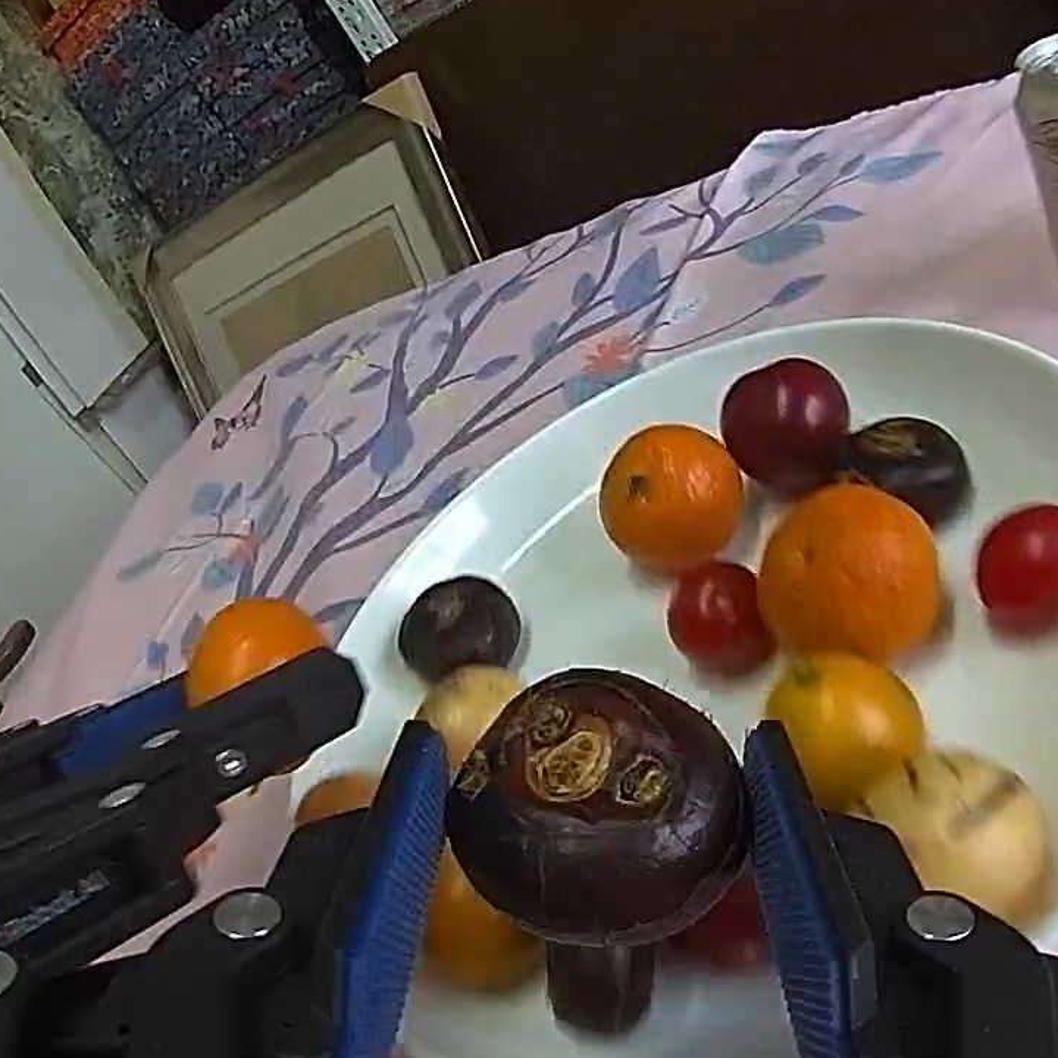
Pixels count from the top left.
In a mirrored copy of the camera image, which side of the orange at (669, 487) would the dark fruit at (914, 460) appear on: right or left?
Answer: Left
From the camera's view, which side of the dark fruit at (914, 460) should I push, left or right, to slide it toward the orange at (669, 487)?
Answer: Right
